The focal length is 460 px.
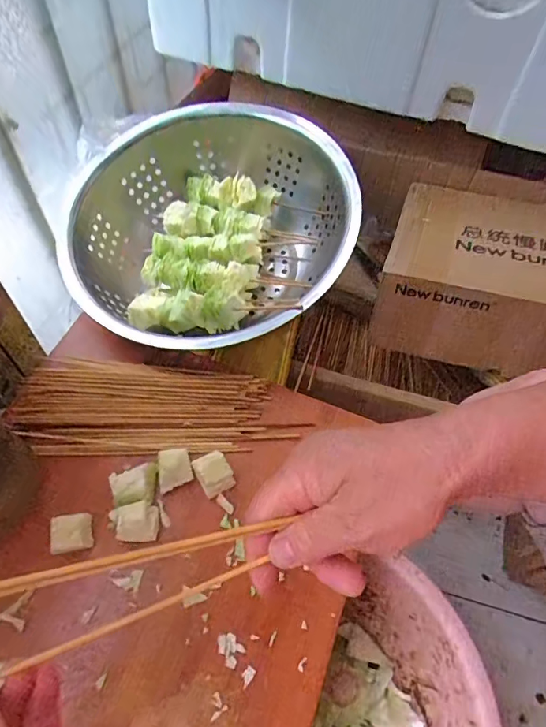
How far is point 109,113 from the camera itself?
0.644 m

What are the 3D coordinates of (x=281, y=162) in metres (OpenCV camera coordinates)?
(0.011, -0.274, 0.631)

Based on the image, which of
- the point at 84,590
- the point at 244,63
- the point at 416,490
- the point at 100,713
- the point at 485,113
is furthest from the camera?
the point at 244,63

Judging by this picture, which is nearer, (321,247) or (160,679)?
(160,679)

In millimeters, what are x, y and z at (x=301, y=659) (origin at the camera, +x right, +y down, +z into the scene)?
(24, 252, 395)

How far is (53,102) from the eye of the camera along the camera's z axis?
0.544 meters

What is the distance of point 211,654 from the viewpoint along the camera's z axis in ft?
1.285

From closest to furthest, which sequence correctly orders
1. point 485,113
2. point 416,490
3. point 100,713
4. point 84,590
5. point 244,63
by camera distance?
point 416,490, point 100,713, point 84,590, point 485,113, point 244,63

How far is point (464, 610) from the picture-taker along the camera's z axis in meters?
0.670

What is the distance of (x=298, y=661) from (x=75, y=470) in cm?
27.2

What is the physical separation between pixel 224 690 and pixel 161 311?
366 mm

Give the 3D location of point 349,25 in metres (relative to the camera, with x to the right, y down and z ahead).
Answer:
(0.103, -0.453, 0.621)

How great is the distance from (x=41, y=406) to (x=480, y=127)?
0.623m

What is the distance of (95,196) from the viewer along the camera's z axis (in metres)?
0.597

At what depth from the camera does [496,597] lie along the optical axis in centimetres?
67.2

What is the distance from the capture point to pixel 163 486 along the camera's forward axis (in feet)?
1.481

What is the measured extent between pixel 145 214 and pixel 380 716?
0.711 meters

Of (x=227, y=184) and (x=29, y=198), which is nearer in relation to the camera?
(x=29, y=198)

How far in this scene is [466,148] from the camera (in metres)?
0.563

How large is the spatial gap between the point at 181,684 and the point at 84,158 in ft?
1.943

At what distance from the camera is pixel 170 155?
0.635m

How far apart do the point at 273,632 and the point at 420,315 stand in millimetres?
364
